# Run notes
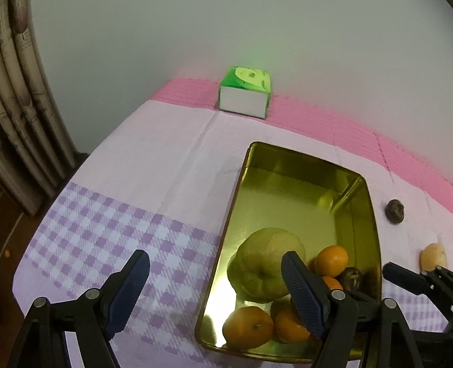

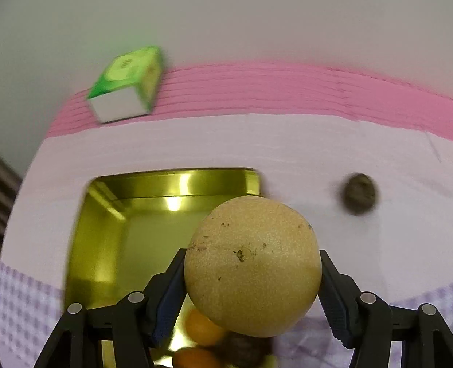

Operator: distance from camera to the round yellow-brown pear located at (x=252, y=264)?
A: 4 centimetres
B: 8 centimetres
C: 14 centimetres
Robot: B
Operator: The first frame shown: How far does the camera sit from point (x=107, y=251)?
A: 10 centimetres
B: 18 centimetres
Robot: B
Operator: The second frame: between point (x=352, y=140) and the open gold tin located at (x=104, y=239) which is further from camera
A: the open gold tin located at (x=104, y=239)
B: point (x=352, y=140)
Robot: B
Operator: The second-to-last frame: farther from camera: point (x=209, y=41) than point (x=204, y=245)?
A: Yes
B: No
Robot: A
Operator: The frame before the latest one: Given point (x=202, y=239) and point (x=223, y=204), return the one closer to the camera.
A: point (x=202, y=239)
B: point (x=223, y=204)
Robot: A
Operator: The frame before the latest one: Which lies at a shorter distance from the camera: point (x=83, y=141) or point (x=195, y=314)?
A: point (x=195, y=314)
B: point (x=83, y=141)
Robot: A
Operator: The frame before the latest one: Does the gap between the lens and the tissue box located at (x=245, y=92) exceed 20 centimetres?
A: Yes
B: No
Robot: A
